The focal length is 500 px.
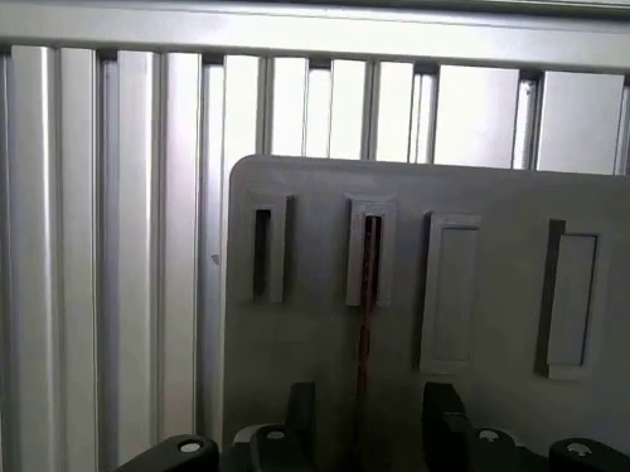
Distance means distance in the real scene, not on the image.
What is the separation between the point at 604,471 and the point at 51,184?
0.199m

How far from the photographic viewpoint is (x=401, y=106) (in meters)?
0.187

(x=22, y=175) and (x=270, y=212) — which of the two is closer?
(x=270, y=212)

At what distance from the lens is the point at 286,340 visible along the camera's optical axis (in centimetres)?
18.5

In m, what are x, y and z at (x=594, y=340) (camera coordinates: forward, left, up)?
(0.176, -0.102, -0.038)

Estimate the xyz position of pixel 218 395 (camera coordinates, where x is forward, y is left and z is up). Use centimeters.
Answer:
(19.6, 3.8, -6.4)

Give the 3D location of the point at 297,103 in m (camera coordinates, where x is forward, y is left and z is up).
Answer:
(0.189, 0.006, 0.049)

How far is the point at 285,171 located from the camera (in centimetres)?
18.0

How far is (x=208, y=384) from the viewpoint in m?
0.196

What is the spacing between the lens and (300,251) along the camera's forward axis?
0.182m

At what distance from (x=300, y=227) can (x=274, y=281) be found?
0.025 metres

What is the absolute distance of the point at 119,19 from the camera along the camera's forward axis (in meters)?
0.189

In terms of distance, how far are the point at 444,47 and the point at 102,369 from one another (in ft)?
0.596

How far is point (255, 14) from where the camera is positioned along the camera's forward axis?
0.620ft

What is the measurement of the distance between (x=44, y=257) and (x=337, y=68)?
5.25 inches

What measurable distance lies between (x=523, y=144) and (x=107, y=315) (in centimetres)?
17.4

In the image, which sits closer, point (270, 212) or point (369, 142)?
point (270, 212)

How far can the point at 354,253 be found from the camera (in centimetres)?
16.8

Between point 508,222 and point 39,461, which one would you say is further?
point 39,461

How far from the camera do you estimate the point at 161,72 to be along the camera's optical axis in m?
0.191
